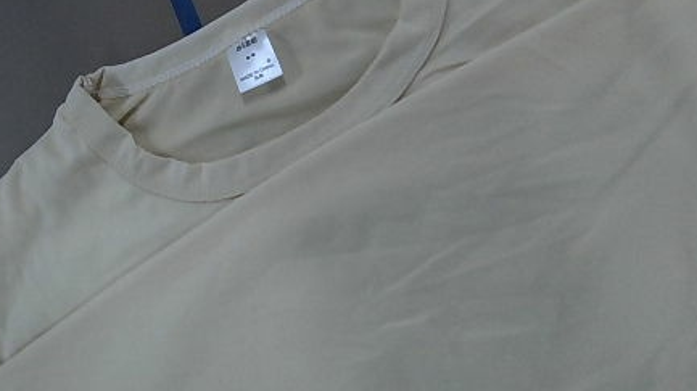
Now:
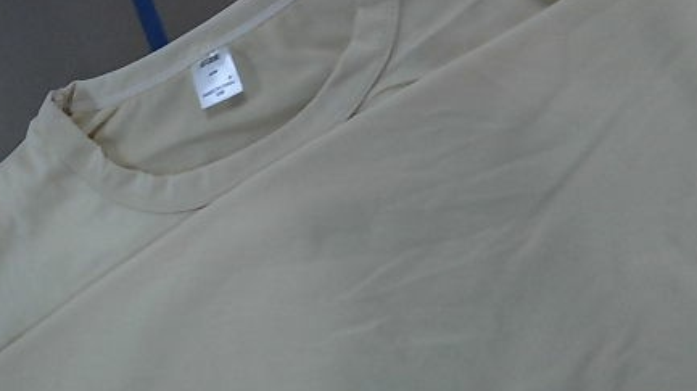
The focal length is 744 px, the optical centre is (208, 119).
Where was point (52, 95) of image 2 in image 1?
[80, 81]
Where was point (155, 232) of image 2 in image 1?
[189, 222]
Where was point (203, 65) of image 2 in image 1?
[240, 48]
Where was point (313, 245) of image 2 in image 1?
[358, 234]
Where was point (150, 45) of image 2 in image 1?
[183, 29]
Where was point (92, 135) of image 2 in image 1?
[122, 122]
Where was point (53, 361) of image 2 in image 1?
[81, 357]
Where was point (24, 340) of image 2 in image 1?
[51, 335]
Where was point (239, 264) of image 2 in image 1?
[279, 255]
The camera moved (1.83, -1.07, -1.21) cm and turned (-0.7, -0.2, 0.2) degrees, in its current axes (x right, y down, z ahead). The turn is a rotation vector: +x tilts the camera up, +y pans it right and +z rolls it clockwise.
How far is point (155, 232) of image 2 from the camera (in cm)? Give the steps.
In image 1: (189, 222)
Lens distortion: small
Corrected for the turn = (189, 222) rotated by (0.7, 0.2, -0.2) degrees = (192, 213)
Disparity in x = 192 - 155 = 37 px
Pixels from centre = 192 - 208 = -16 px
Depth = (focal length · move right - pixels from centre · move ahead) / disparity = (744 · 1.83 - (-16) · (-1.21)) / 37 = (1361.52 - 19.36) / 37 = 1342.16 / 37 = 36.3 cm
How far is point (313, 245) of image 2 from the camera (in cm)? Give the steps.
In image 1: (358, 234)
Lens distortion: small
Corrected for the turn = (358, 234) rotated by (0.7, 0.2, -0.2) degrees = (361, 224)
Disparity in x = 361 - 313 = 48 px
Pixels from centre = 361 - 208 = 153 px
Depth = (focal length · move right - pixels from centre · move ahead) / disparity = (744 · 1.83 - 153 · (-1.21)) / 48 = (1361.52 - (-185.13)) / 48 = 1546.65 / 48 = 32.2 cm
